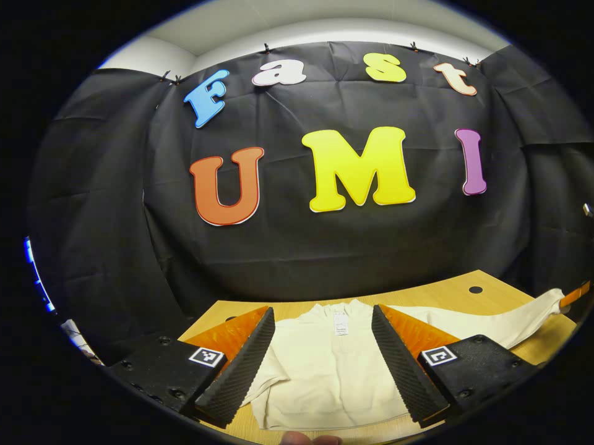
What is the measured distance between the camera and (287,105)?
2.048 feet

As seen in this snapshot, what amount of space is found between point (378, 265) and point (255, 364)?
62.6 centimetres

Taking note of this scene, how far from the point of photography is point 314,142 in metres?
0.606

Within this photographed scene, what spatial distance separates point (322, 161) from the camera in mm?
607

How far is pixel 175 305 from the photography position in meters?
0.698

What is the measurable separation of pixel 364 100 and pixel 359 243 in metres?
0.608

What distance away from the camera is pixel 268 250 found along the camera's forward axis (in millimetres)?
667

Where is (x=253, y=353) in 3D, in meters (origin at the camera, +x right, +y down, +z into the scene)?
(-0.028, 0.081, 0.086)

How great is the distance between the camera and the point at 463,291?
458 mm

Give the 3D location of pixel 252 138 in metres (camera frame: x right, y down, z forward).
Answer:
(-0.177, -0.356, 0.676)

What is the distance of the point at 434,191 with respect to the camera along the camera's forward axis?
0.548 meters

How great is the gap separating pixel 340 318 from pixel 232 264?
43.8 centimetres

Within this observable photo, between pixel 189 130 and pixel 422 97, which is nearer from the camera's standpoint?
pixel 422 97

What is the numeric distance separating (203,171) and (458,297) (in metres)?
1.057

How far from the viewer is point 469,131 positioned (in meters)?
0.487

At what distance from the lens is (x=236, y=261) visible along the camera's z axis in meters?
0.698

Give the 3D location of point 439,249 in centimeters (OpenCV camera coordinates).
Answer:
(51.8, 11.3, 58.6)

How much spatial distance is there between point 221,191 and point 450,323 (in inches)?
34.19

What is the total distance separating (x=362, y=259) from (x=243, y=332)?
58.7 centimetres
